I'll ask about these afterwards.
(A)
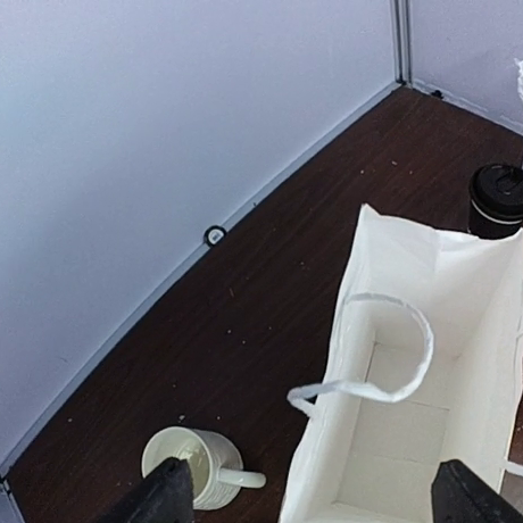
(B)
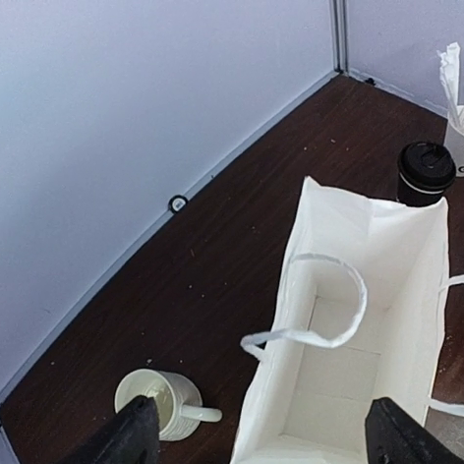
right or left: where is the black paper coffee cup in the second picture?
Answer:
Right
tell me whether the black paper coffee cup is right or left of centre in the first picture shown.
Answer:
Right
